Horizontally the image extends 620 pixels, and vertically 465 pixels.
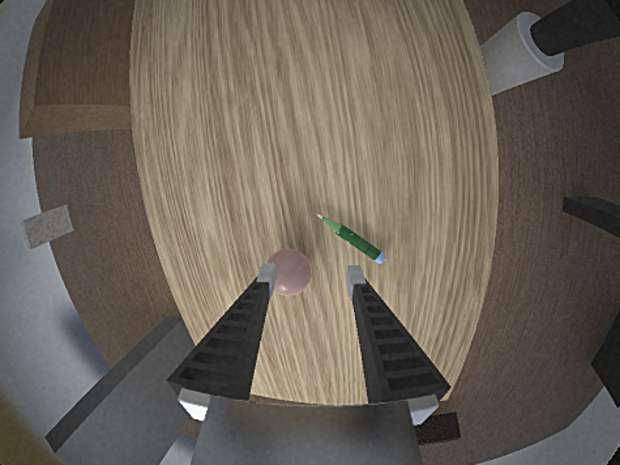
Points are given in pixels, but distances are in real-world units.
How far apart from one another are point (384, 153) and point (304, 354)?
325 millimetres

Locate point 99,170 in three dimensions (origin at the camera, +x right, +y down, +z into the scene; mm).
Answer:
(-1742, -522, 1370)

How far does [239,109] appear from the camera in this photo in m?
0.256

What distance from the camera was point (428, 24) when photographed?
0.176 meters

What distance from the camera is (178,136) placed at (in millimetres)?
283

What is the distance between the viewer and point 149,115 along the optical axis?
0.281m

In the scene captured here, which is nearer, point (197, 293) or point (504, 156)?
point (197, 293)

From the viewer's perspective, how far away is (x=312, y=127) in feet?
0.814

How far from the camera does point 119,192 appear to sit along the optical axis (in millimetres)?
1379

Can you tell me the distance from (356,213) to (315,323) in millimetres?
174

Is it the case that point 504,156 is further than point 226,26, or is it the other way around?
point 504,156

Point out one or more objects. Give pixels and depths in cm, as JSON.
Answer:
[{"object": "marker", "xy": [355, 240], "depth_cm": 26.6}, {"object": "ball", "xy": [290, 271], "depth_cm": 25.2}]

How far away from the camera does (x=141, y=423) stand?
0.929m

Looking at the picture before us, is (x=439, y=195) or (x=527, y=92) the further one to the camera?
(x=527, y=92)

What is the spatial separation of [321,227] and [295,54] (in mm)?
214

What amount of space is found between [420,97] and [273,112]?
170mm

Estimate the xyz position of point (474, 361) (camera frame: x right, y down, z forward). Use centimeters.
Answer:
(116.9, 90.2, 121.7)

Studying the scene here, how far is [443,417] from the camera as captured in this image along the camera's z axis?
4.643ft
